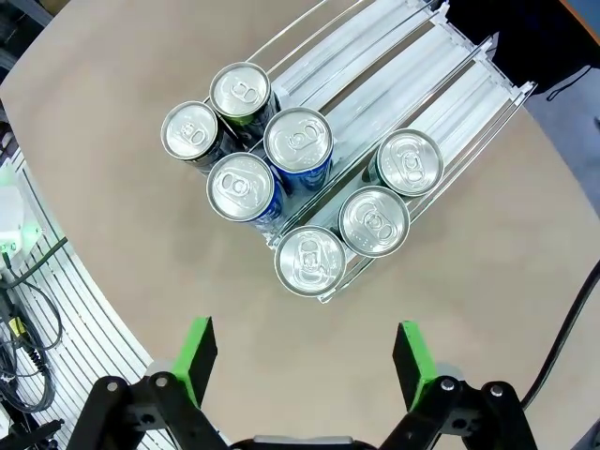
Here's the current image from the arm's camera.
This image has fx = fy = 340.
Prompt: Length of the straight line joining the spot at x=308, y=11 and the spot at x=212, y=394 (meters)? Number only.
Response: 0.517

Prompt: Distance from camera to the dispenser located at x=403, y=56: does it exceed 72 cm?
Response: Nope.

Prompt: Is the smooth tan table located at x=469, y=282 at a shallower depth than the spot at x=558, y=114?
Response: Yep.

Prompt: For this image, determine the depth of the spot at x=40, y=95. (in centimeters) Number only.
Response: 41.4

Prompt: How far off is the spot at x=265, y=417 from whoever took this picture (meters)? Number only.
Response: 0.384

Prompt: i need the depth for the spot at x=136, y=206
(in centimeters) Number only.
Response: 39.8

